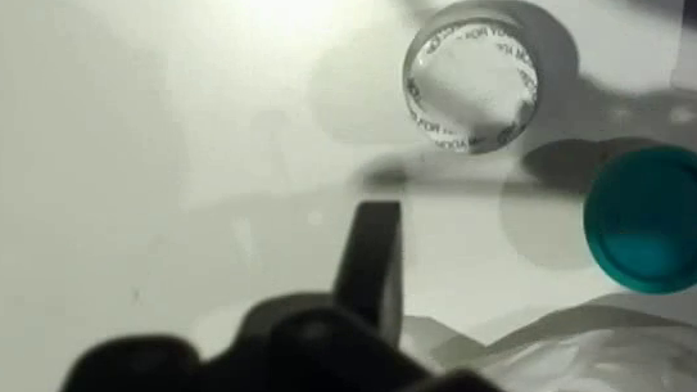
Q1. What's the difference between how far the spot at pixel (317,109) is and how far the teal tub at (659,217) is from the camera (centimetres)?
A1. 6.2

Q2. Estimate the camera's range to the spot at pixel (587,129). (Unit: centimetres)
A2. 35.7

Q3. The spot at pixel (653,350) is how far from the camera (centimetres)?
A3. 37.4

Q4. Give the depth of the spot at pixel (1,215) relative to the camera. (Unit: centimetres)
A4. 40.3

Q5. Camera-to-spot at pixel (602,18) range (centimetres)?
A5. 34.6

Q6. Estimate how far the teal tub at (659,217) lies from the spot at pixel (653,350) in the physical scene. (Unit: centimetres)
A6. 8.6

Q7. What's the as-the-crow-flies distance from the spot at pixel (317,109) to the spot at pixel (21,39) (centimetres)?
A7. 11.8

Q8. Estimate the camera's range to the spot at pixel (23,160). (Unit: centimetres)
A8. 39.6

